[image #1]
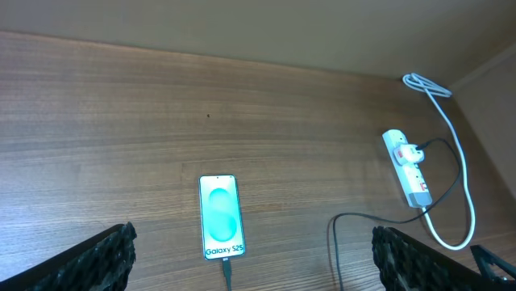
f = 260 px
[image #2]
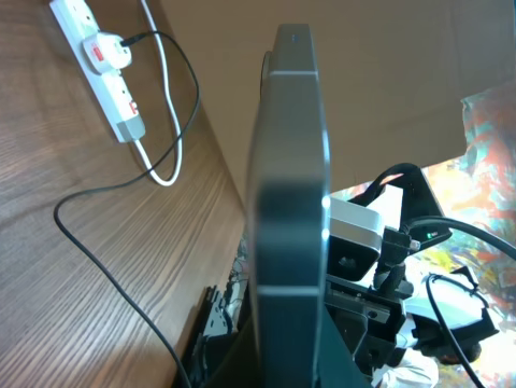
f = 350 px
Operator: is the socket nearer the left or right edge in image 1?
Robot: right
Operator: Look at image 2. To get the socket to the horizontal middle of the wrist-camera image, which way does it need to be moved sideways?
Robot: right
